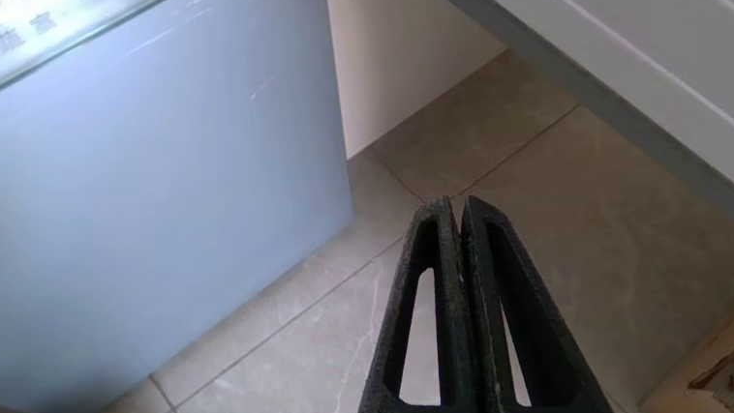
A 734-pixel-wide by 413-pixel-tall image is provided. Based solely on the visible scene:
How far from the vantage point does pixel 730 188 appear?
365mm

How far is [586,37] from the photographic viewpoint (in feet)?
1.252

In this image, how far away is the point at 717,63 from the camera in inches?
12.68

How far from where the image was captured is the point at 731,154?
350mm

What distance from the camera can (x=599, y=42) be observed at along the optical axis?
0.376 m
